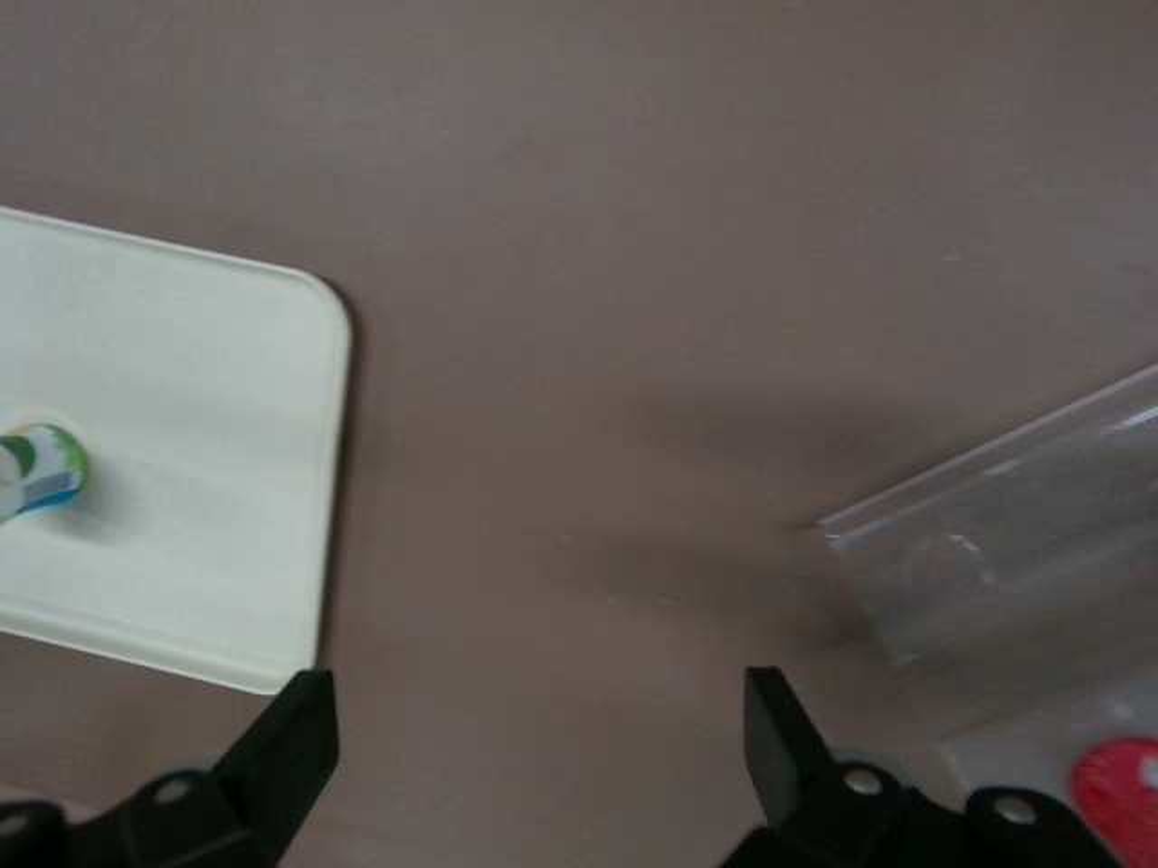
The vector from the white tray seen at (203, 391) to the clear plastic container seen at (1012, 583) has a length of 47 centimeters.
